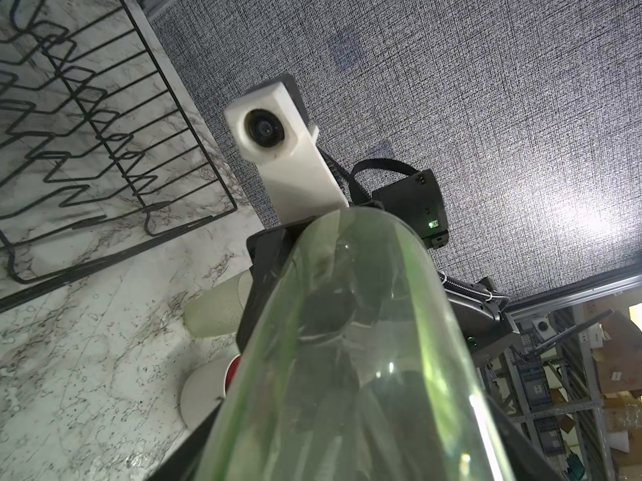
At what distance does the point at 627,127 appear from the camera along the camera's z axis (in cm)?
51.5

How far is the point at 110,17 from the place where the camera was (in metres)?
0.529

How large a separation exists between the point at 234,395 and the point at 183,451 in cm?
1.4

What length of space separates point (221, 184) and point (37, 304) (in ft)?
1.226

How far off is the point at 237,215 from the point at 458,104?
553mm

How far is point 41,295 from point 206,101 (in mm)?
557

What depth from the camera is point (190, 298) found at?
0.453 m

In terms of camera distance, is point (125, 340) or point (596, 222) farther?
point (596, 222)

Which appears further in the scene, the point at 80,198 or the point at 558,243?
the point at 558,243

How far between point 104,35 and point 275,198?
1.778ft

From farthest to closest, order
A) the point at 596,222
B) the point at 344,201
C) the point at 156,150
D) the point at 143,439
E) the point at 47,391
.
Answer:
the point at 596,222 > the point at 156,150 > the point at 143,439 > the point at 47,391 > the point at 344,201

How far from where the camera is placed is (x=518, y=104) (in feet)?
1.813

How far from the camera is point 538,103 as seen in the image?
0.542m

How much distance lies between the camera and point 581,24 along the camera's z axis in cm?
48.5

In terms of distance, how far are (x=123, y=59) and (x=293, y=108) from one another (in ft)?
1.773

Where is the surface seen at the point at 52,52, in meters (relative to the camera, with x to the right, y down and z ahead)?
(-0.356, -0.236, 0.412)

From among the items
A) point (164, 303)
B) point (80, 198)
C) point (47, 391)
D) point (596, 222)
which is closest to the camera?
point (47, 391)

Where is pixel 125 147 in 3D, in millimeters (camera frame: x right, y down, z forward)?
(-296, -133, 454)

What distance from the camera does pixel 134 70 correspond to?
0.529 metres

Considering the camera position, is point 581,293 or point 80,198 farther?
point 581,293

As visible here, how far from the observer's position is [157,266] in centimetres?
42.5

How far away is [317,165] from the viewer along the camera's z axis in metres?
0.164

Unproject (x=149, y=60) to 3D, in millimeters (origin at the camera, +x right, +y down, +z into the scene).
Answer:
(-327, -326, 572)
